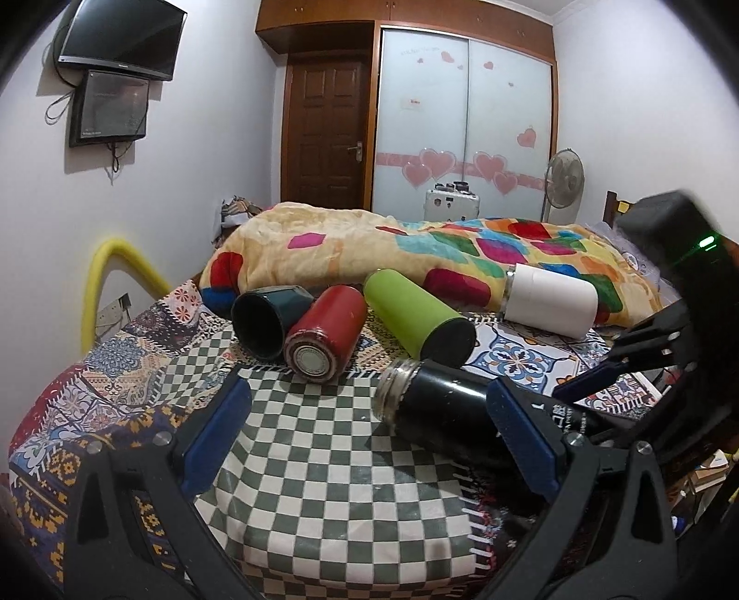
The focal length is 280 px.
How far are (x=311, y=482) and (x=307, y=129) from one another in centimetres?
292.3

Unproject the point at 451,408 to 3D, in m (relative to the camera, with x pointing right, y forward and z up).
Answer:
(0.050, 0.160, -0.068)

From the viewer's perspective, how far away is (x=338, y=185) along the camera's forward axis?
2.643 m

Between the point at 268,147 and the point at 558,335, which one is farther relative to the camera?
the point at 268,147

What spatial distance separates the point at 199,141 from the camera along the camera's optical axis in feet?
4.295

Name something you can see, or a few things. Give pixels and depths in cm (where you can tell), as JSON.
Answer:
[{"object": "black cup", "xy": [444, 411], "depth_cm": 16.0}, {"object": "checkered cloth", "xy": [324, 466], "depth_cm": 17.1}, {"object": "yellow foam rail", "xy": [93, 280]}, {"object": "colourful rolled blanket", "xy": [416, 249], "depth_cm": 64.1}]

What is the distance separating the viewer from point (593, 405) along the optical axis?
0.698ft

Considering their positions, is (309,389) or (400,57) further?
(400,57)

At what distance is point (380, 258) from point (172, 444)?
0.559 metres

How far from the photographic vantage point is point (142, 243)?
1008 millimetres

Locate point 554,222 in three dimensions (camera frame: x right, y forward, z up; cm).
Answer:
(153.2, 193.2, 62.2)

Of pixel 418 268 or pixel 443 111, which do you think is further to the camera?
pixel 443 111

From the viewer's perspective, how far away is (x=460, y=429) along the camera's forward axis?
15.4cm

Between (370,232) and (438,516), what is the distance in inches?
25.13

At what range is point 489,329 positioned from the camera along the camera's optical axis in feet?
1.187

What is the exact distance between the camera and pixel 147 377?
282 mm

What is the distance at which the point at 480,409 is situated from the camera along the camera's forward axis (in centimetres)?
15.4

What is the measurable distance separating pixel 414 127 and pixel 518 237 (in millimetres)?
1383
